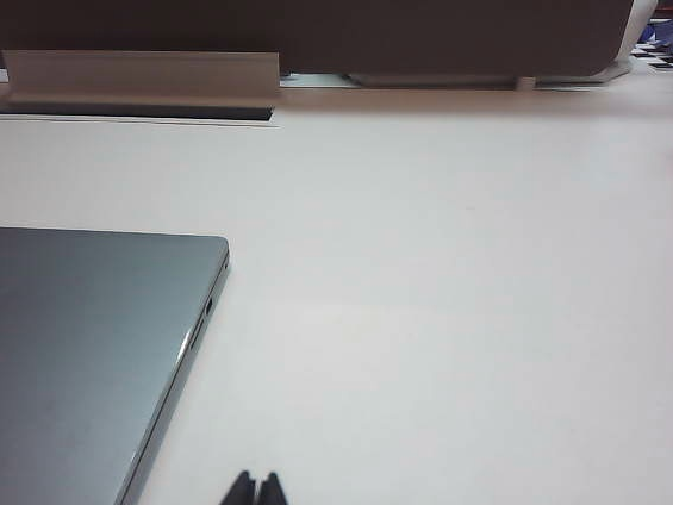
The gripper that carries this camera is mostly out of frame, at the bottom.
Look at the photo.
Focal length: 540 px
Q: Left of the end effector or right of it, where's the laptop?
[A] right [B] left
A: [B]
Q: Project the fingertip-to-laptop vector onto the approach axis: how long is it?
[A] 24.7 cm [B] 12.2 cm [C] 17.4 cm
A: [C]
